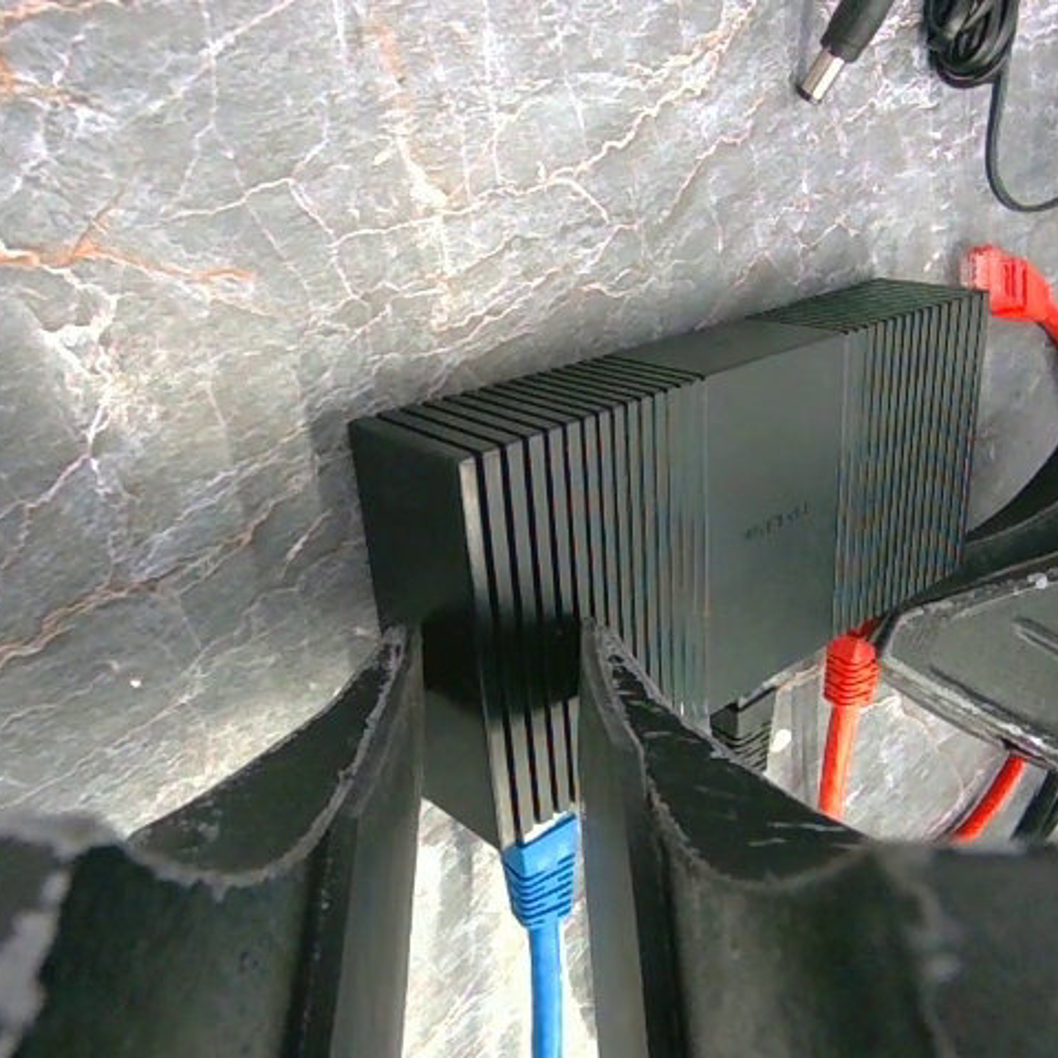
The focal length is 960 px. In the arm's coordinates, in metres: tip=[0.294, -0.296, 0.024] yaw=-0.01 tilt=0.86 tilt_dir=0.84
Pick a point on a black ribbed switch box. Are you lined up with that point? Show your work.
Black ribbed switch box: at (695, 490)
Going straight down, the gripper lands at: (500, 650)
Gap right in the image ≈ 0.036 m
Gap up in the image ≈ 0.021 m
Image right, in the arm's axes = (cos(yaw), sin(yaw)) = (cos(-0.01), sin(-0.01)) = (1.000, -0.010)
Image up, in the arm's axes = (-sin(yaw), cos(yaw)) = (0.010, 1.000)
Move = gap right × image right + gap up × image up = 0.036 × (1.000, -0.010) + 0.021 × (0.010, 1.000) = (0.036, 0.021) m
New position = tip + move = (0.294, -0.296) + (0.036, 0.021) = (0.330, -0.275) m
Distance to move = √(0.036² + 0.021²) = 0.042 m
Lined up (within 0.02 m)? 0.042 ≥ 0.02, so no
